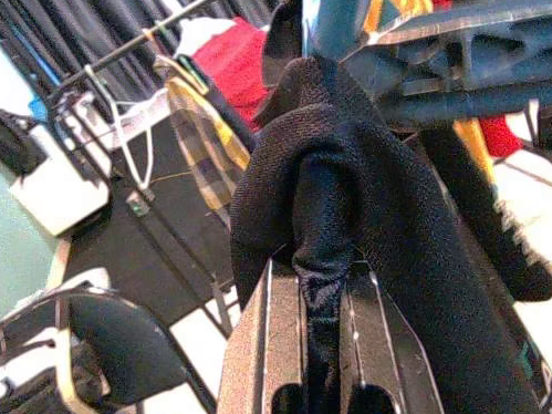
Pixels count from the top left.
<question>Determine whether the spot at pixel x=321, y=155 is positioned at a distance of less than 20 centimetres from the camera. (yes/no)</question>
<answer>Yes.</answer>
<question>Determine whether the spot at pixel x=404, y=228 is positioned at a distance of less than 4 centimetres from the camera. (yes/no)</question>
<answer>No.</answer>
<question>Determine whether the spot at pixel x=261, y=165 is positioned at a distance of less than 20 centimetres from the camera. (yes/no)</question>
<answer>Yes.</answer>
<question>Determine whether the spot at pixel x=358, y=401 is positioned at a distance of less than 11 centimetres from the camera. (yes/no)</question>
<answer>Yes.</answer>
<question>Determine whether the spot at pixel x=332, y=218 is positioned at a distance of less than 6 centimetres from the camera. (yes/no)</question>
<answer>No.</answer>
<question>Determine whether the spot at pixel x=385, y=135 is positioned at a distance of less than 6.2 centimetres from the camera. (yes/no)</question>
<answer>No.</answer>
